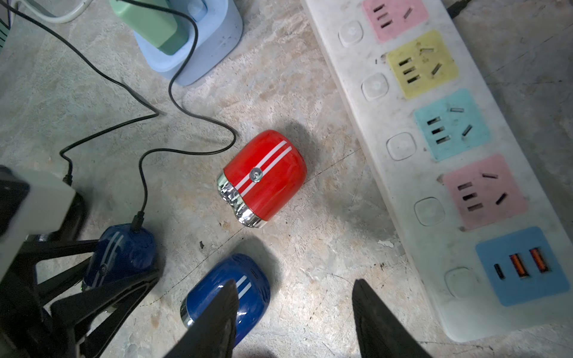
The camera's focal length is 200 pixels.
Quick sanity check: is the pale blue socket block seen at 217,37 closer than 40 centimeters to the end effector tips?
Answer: yes
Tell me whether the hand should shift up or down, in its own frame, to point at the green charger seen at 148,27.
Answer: up
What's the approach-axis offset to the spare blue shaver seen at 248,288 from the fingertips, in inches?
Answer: about 1.6 inches
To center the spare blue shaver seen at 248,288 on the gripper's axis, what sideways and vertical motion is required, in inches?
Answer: left 1.4 inches; down 2.1 inches
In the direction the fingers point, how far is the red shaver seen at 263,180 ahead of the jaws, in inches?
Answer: about 2.9 inches
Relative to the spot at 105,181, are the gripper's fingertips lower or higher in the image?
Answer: lower
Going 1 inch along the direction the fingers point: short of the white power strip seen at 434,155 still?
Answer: yes
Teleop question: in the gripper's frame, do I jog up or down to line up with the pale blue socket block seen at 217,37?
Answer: up
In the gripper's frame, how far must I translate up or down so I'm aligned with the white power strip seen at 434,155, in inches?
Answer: up 1.6 inches
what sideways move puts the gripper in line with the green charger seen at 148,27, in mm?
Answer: left 110 millimeters
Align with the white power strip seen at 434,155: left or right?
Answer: right
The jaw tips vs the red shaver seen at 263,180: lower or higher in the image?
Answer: lower
